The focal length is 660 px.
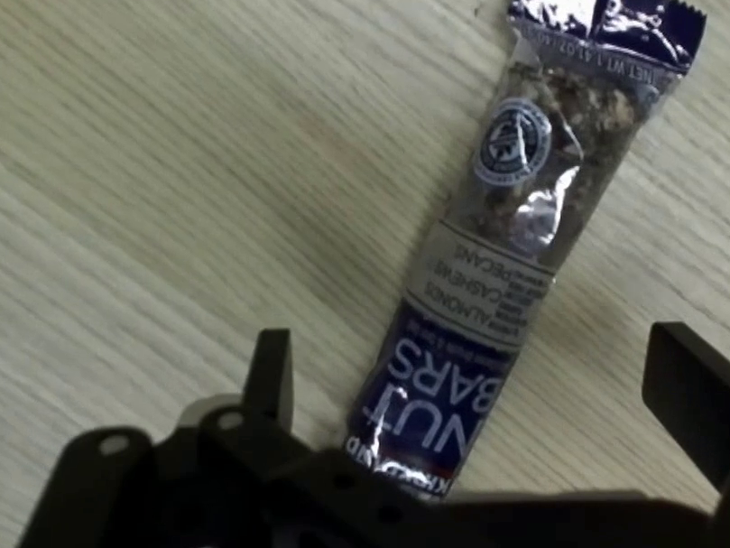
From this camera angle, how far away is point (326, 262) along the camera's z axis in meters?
0.182

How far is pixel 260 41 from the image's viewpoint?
169 mm

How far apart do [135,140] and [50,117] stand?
0.024 m

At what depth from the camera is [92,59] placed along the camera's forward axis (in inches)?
6.70

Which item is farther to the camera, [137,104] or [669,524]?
[137,104]

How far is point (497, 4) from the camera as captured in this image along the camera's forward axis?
0.166 m

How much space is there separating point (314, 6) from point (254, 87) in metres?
0.025

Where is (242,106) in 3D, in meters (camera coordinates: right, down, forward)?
(-0.032, -0.044, 0.173)

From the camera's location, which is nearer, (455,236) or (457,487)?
(455,236)

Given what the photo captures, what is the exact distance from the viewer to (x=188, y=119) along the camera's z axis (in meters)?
0.174

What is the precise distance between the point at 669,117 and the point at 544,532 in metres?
0.125

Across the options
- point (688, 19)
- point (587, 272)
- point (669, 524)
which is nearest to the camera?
point (669, 524)

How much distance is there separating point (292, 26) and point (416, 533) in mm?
132

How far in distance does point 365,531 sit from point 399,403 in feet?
0.306

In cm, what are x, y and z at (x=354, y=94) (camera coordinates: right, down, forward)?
(-0.3, -4.7, 17.2)

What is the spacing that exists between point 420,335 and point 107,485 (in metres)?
0.091

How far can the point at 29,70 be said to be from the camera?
0.561ft

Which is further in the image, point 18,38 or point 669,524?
point 18,38

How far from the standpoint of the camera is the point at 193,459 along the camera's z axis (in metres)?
0.110

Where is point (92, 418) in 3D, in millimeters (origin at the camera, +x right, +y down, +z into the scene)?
(-82, 43, 195)

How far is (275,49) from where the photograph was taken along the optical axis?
16.9cm

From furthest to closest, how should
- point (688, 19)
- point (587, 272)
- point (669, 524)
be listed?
point (587, 272)
point (688, 19)
point (669, 524)

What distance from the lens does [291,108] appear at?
0.173 meters
